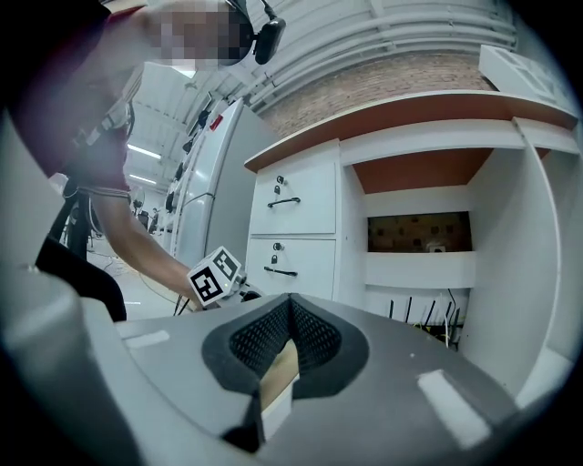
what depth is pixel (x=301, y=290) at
31 centimeters
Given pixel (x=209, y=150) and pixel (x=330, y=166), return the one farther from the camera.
pixel (x=209, y=150)
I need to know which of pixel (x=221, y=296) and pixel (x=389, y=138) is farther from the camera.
pixel (x=389, y=138)
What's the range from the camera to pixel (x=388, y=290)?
55 centimeters
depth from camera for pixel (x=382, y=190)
57 centimeters
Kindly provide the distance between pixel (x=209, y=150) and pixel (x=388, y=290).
139 centimeters
